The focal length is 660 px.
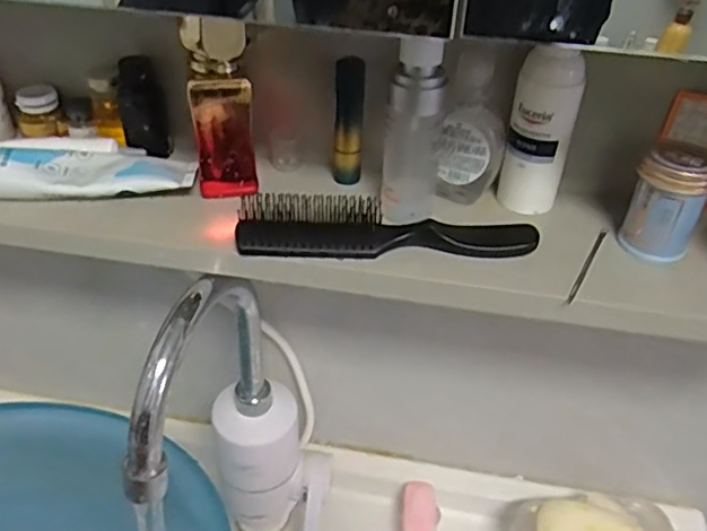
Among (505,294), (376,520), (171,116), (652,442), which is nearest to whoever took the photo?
(505,294)

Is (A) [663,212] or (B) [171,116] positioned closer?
(A) [663,212]

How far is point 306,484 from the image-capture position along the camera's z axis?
55.7 cm

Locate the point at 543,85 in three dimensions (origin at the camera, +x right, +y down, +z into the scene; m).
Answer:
(0.106, -0.100, 0.366)

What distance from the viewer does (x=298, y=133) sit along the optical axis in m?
0.434

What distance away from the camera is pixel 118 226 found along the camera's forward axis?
0.399 metres

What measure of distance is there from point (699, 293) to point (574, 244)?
0.229 feet

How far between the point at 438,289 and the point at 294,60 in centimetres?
17.0

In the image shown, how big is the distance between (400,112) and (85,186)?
0.196 metres

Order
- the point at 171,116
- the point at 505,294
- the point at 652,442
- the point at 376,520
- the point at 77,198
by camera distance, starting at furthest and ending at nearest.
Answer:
the point at 376,520
the point at 652,442
the point at 171,116
the point at 77,198
the point at 505,294

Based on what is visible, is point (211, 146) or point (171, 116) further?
point (171, 116)

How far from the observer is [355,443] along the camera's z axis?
650mm

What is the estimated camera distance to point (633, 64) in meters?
0.434

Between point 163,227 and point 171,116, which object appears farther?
point 171,116

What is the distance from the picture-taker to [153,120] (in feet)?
1.456

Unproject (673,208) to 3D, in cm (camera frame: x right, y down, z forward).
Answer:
(17.2, -3.1, 35.3)

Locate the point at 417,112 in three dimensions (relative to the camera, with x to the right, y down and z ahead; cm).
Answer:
(3.5, -8.3, 35.7)

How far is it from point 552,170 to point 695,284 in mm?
101

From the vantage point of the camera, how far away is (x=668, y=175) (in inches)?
13.71

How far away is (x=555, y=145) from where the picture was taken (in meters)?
0.378

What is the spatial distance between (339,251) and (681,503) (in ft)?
1.491

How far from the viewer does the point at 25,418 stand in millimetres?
439

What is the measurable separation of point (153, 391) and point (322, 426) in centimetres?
31.8
